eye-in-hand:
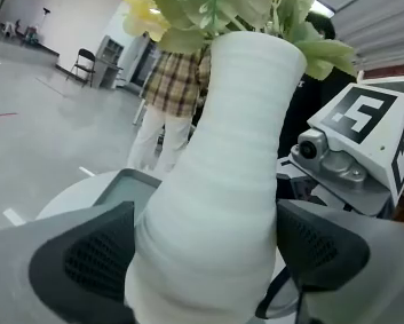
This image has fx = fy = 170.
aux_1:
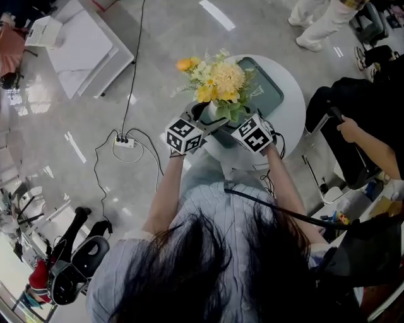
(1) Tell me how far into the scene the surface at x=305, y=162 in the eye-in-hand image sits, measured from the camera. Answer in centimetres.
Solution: 15.6 centimeters
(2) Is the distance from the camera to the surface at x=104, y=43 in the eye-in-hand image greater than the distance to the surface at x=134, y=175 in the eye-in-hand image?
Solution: Yes
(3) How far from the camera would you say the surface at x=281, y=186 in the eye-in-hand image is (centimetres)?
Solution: 17.0 centimeters
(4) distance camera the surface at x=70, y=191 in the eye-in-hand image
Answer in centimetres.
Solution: 24.3 centimeters
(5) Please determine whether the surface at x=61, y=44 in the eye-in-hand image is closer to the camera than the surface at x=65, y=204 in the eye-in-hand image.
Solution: No
